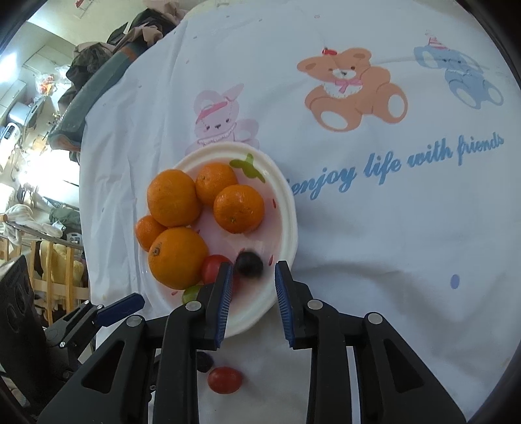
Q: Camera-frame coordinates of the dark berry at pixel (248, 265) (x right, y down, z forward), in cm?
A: (-0.3, 3.9, 16.0)
